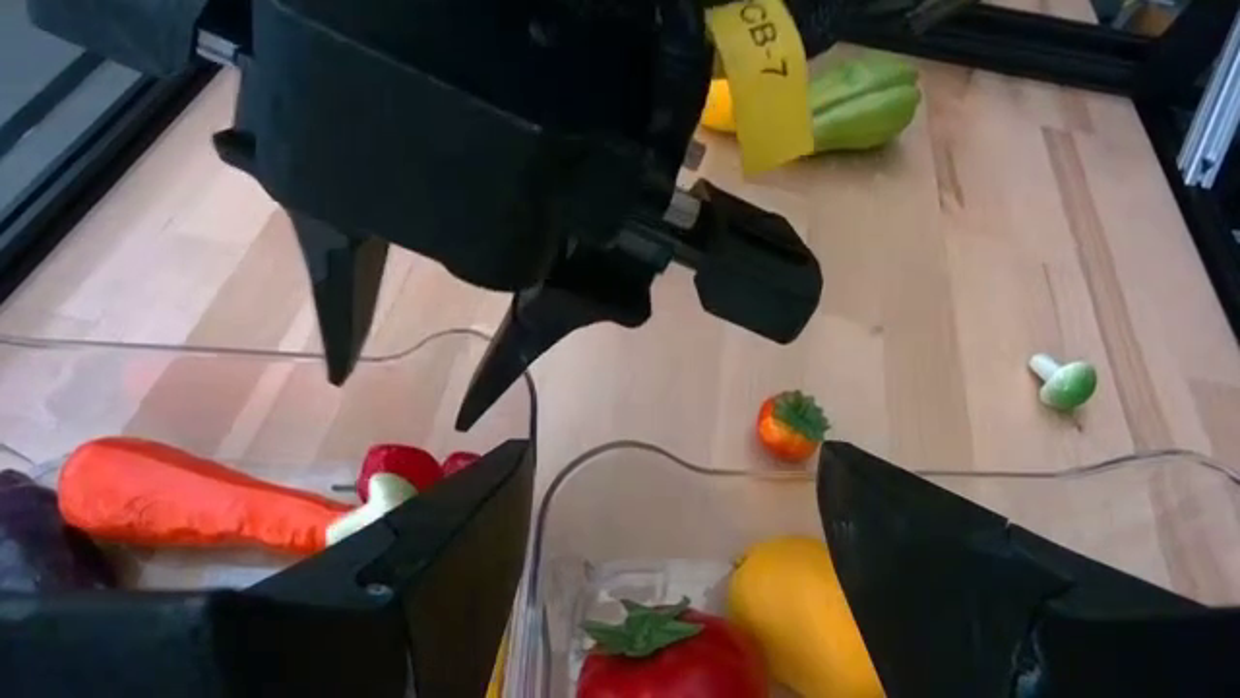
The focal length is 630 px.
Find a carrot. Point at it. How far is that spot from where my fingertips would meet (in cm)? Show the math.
Where the fingertips would meet: pixel (683, 465), depth ≈ 11.0 cm
Carrot: pixel (148, 495), depth ≈ 24.6 cm
Ahead = object depth - fingertip depth = 24.6 - 11.0 = 13.6 cm
Right of the fingertips ≈ -20.0 cm
Down from the fingertips ≈ 3.6 cm
Total distance = √(ahead² + right² + down²) = √(13.6² + (-20.0)² + 3.6²) = 24.5 cm
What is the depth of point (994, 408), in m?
0.34
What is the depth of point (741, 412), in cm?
32.9
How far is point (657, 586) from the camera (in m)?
0.28
